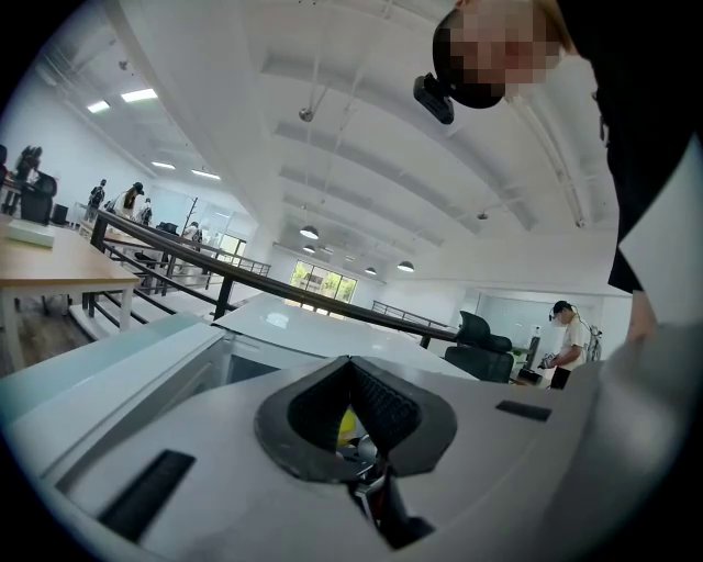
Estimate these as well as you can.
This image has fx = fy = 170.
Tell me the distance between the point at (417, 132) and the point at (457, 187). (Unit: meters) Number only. 1.47
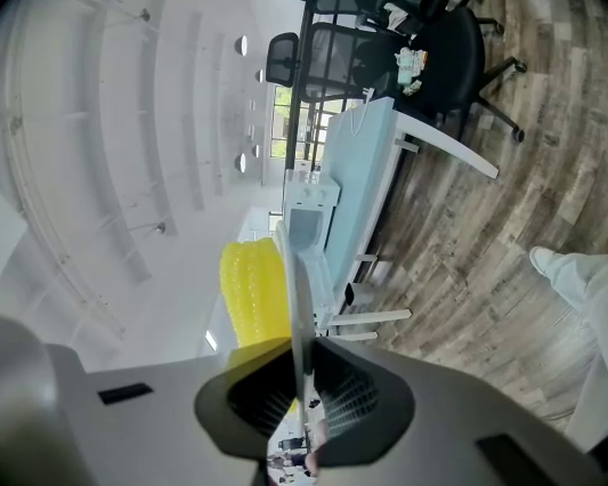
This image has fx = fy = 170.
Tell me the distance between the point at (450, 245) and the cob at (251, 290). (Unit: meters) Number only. 1.26
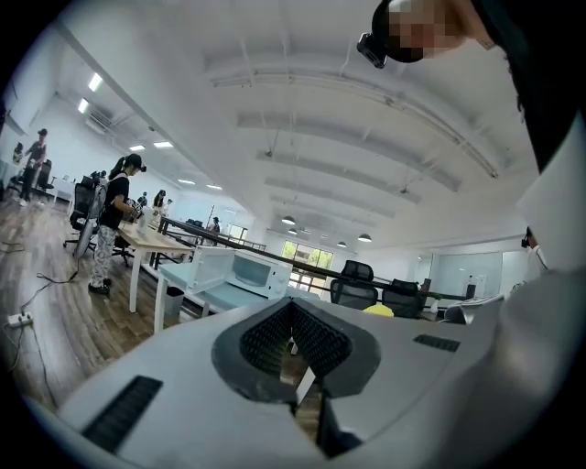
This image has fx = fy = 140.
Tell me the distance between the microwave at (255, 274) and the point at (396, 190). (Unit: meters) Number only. 4.31
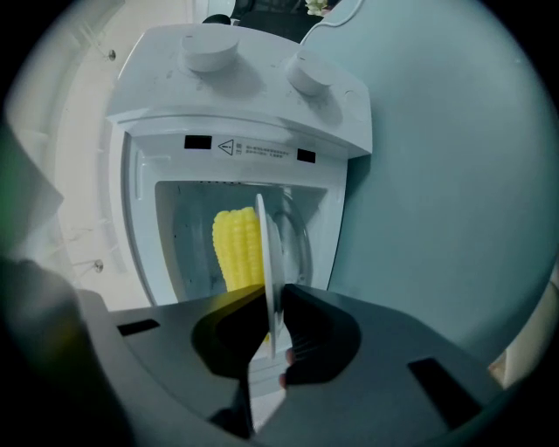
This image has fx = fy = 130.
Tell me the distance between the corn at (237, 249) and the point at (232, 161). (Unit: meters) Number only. 0.08
